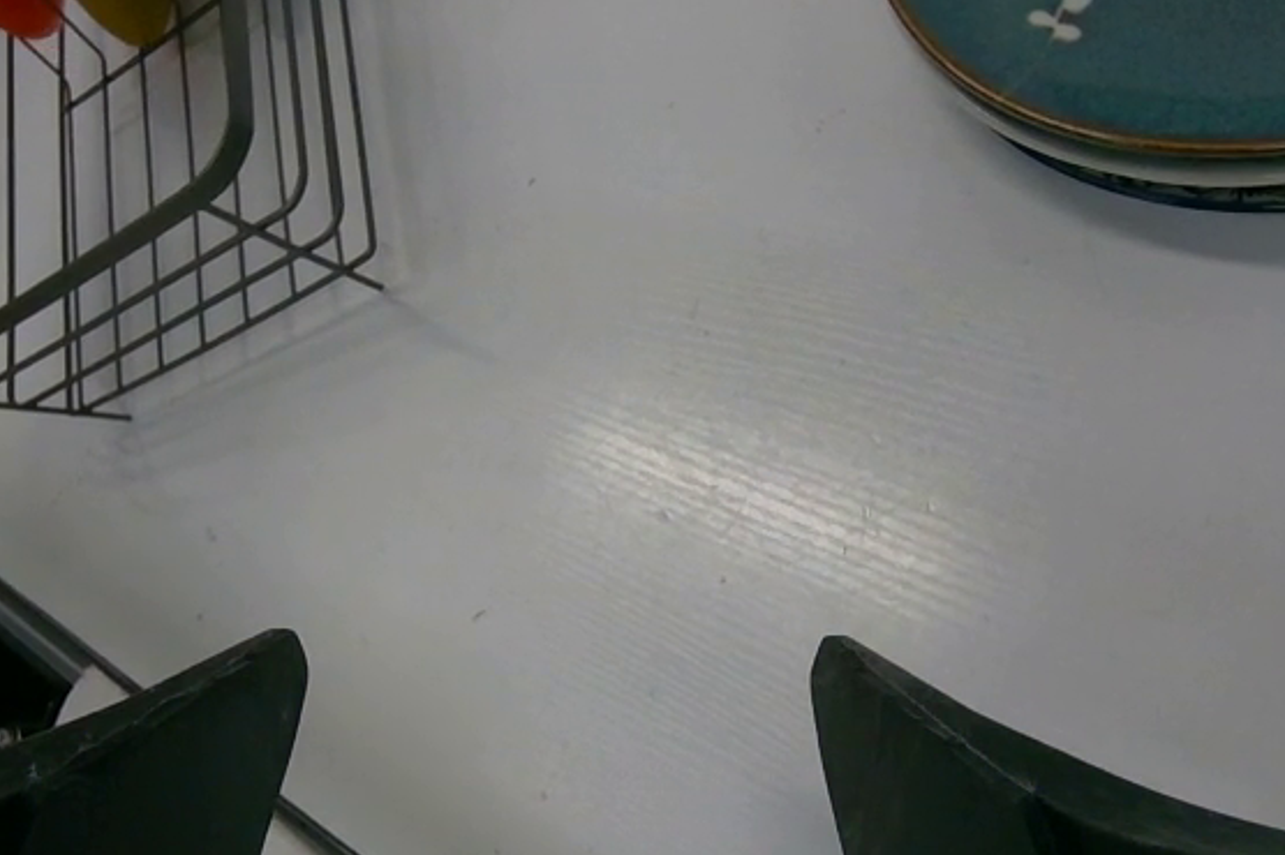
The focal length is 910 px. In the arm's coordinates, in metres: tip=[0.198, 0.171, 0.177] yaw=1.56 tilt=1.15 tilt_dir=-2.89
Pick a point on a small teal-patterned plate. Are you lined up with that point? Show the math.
Small teal-patterned plate: pixel (1193, 72)
Spot straight below the gripper: (826, 695)
Offset right in the picture ≈ 0.113 m
Offset up in the picture ≈ 0.157 m
Picture right, in the arm's axes = (cos(yaw), sin(yaw)) = (cos(1.56), sin(1.56)) = (0.011, 1.000)
Picture up, in the arm's axes = (-sin(yaw), cos(yaw)) = (-1.000, 0.011)
Move = offset right * picture right + offset up * picture up = 0.113 * (0.011, 1.000) + 0.157 * (-1.000, 0.011) = (-0.156, 0.115) m
New position = tip + move = (0.198, 0.171) + (-0.156, 0.115) = (0.042, 0.286) m
Length of the move = sqrt((-0.156)^2 + 0.115^2) = 0.194 m
Lined up (within 0.02 m)? 0.194 >= 0.02, so no
